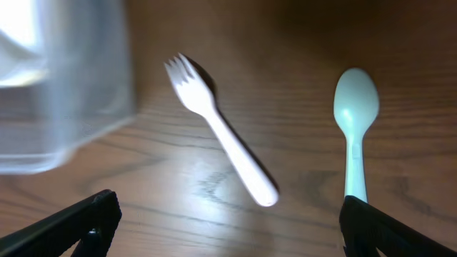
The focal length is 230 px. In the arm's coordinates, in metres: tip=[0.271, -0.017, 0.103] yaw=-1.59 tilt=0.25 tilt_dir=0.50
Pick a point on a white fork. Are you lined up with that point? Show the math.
White fork: pixel (194, 93)
Where the gripper would land: (243, 138)
Gap right in the picture ≈ -0.044 m
Gap up in the picture ≈ 0.039 m
Picture right, in the arm's axes = (cos(yaw), sin(yaw)) = (cos(-1.59), sin(-1.59)) = (-0.019, -1.000)
Picture up, in the arm's axes = (-sin(yaw), cos(yaw)) = (1.000, -0.019)
Move = gap right × picture right + gap up × picture up = -0.044 × (-0.019, -1.000) + 0.039 × (1.000, -0.019) = (0.040, 0.043) m
Goal = tip + move = (0.271, -0.017) + (0.040, 0.043) = (0.311, 0.026) m
Distance to move = √(0.040² + 0.043²) = 0.059 m
Lined up (within 0.02 m)? 0.059 ≥ 0.02, so no
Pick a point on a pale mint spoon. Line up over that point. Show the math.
Pale mint spoon: pixel (355, 103)
Where the gripper would land: (243, 138)
Gap right in the picture ≈ 0.088 m
Gap up in the picture ≈ 0.034 m
Picture right, in the arm's axes = (cos(yaw), sin(yaw)) = (cos(-1.59), sin(-1.59)) = (-0.019, -1.000)
Picture up, in the arm's axes = (-sin(yaw), cos(yaw)) = (1.000, -0.019)
Move = gap right × picture right + gap up × picture up = 0.088 × (-0.019, -1.000) + 0.034 × (1.000, -0.019) = (0.032, -0.089) m
Goal = tip + move = (0.271, -0.017) + (0.032, -0.089) = (0.303, -0.106) m
Distance to move = √(0.032² + (-0.089)²) = 0.095 m
Lined up to begin with (within 0.02 m)? 0.095 ≥ 0.02, so no
